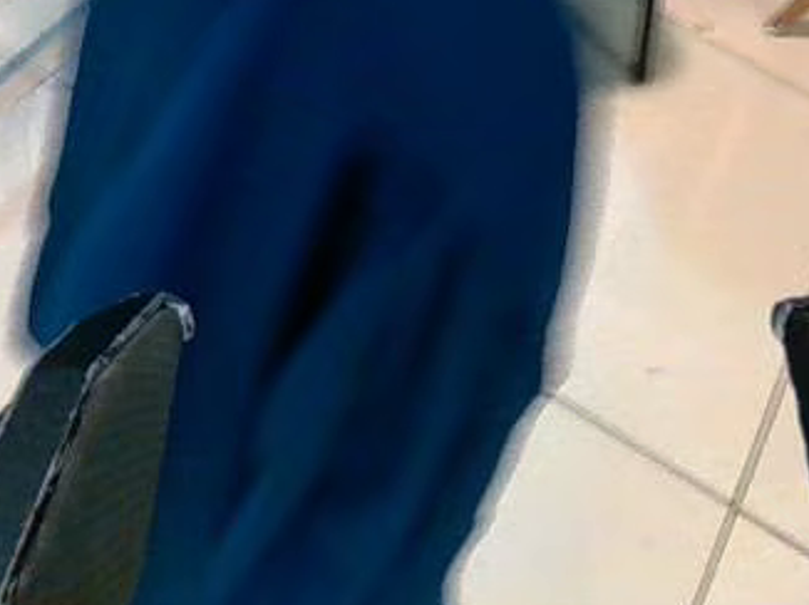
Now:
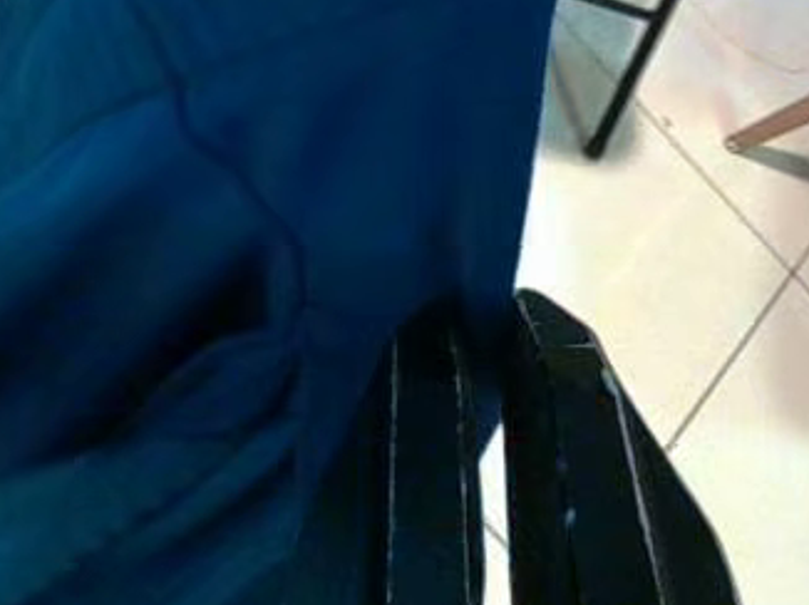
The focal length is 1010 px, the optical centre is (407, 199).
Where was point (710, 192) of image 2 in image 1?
[768, 80]
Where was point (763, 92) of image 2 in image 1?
out of view
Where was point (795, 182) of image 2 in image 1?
out of view
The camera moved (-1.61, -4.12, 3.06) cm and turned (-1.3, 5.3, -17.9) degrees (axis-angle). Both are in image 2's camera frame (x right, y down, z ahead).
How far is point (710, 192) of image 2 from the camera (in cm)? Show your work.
Match in image 1: (768, 80)
Lens distortion: small
Without the rotation = (768, 80) rotated by (1.3, -5.3, 17.9) degrees = (689, 160)
Disparity in y = 160 - 192 = -32 px
Pixels from centre = 160 - 199 = -39 px
Depth = (focal length · move down - pixels from centre · move ahead) / disparity = (1010 · (-4.12) - (-39) · 3.06) / (-32) = (-4161.2 - (-119.34)) / (-32) = -4041.86 / (-32) = 126.3 cm
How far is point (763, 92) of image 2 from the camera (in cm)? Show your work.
Match in image 1: out of view, so can't triangulate
Estimated depth ≈ 141.4 cm
